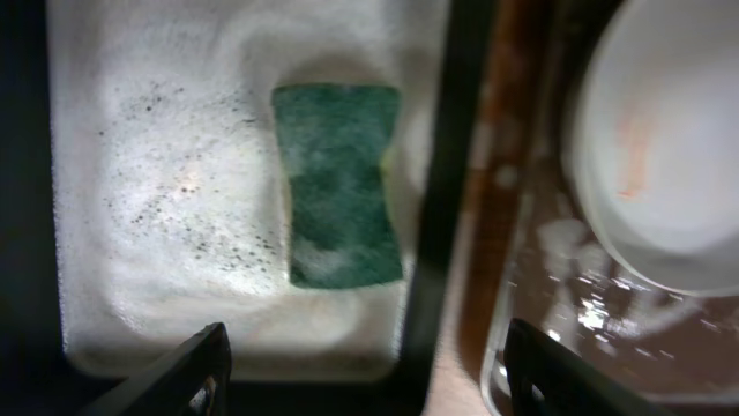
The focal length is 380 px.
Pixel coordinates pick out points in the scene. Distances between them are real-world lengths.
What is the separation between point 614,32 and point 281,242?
0.665 ft

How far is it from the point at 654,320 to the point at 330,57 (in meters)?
0.25

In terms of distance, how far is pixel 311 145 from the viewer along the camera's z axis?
0.16m

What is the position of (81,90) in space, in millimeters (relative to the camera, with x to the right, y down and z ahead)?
(-131, -53, 167)

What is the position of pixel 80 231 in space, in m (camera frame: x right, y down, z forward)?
(-0.141, 0.011, 0.179)

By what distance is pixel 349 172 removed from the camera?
0.16 meters

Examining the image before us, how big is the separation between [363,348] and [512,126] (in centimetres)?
14.6

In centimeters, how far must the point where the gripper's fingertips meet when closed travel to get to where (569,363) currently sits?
4.6

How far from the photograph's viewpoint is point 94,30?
0.536 feet

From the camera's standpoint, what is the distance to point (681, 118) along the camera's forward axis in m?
0.21

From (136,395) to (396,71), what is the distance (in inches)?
6.49

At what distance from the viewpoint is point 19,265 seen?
16.0cm

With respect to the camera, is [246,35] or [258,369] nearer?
[246,35]

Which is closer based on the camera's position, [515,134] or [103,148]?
[103,148]

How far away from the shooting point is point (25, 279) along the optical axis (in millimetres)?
164

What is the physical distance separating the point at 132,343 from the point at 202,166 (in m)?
0.10

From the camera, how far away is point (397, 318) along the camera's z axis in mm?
209

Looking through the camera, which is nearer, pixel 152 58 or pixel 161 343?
pixel 152 58

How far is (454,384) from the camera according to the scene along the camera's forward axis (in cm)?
22.8

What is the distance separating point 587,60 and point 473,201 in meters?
0.09

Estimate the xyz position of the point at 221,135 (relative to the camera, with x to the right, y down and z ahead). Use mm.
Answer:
(-72, -35, 179)

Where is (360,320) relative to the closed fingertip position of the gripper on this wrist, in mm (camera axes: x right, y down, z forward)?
(-5, 28, 112)

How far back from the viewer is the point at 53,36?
0.16 m

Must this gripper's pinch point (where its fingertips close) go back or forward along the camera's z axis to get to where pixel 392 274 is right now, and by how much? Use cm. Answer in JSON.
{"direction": "forward", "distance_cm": 8.0}

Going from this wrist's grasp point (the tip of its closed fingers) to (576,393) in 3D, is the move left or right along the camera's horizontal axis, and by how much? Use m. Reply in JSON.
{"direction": "right", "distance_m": 0.037}
